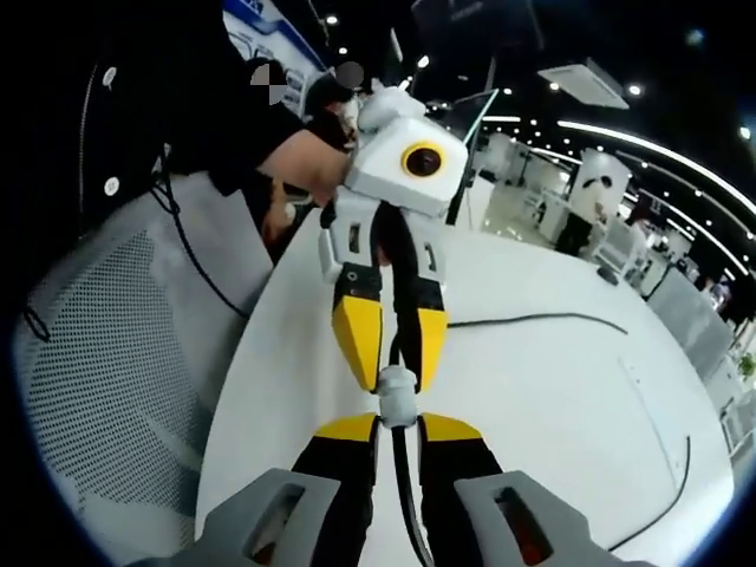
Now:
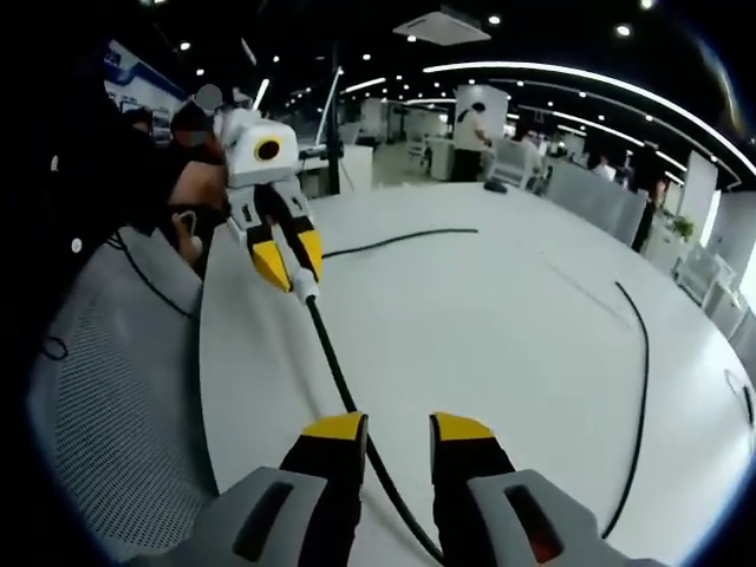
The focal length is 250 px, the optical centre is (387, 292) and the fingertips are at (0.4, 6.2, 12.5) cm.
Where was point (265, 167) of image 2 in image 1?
[407, 184]
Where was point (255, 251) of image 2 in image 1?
[344, 305]
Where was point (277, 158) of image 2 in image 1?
[429, 180]
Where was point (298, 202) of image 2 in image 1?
[431, 253]
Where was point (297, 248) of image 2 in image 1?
[406, 326]
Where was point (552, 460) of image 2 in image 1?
out of view
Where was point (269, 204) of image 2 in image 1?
[390, 239]
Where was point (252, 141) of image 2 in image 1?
[405, 137]
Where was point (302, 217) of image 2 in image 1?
[433, 282]
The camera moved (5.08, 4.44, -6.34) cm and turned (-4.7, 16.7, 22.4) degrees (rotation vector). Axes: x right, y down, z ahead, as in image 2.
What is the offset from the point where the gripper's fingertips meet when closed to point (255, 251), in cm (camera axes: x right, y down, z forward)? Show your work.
Same point in image 1: (344, 305)
Lens distortion: too large to triangulate
Depth ~ 18.6 cm
Right of the camera ~ -11.0 cm
Down from the camera ~ -3.5 cm
From the fingertips = (right, down, depth) - fingertips = (-11.0, -3.5, 18.6) - (0.4, 6.2, 12.5) = (-11.4, -9.7, 6.1) cm
Between the fingers? no
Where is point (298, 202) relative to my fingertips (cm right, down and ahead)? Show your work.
Same point in image 1: (431, 253)
Lens distortion: too large to triangulate
Depth ~ 22.8 cm
Right of the camera ~ -9.0 cm
Down from the camera ~ -9.0 cm
From the fingertips = (right, down, depth) - fingertips = (-9.0, -9.0, 22.8) - (0.4, 6.2, 12.5) = (-9.4, -15.2, 10.3) cm
Between the fingers? no
